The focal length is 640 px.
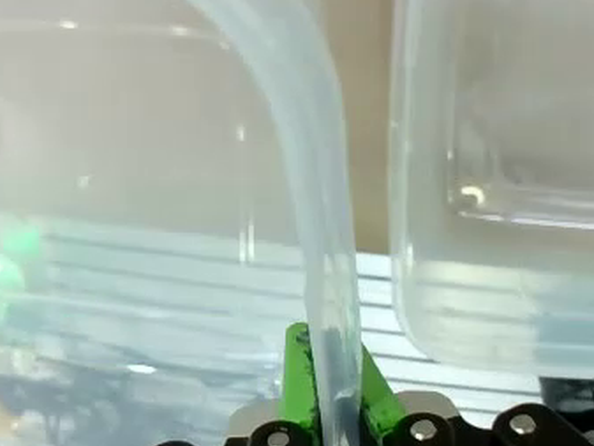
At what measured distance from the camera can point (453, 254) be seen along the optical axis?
37.1 centimetres

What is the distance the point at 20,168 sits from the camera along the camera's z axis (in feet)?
1.120

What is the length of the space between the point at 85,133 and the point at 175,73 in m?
0.064

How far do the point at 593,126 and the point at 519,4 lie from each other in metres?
0.079

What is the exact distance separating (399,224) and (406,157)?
0.039m

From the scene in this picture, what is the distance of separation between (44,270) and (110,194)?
0.065 m

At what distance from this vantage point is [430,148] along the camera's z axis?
34.1 centimetres

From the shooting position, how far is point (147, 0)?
0.949 feet

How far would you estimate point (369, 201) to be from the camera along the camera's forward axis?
363 millimetres

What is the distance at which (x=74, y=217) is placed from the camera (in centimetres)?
35.0

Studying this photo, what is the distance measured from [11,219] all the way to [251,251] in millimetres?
147

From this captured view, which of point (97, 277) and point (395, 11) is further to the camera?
point (97, 277)

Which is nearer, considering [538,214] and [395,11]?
[395,11]

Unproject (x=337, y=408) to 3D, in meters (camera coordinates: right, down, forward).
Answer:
(0.008, 0.038, 0.126)

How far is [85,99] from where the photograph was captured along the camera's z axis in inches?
12.54

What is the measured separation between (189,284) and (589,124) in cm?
23.6

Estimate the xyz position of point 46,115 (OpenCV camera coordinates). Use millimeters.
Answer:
(-136, -58, 326)

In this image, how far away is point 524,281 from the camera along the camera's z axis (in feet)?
1.215

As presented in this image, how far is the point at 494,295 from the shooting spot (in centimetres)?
37.8

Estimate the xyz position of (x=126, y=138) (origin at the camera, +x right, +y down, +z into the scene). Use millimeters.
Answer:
(-89, -44, 325)

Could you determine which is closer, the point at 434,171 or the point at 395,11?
the point at 395,11
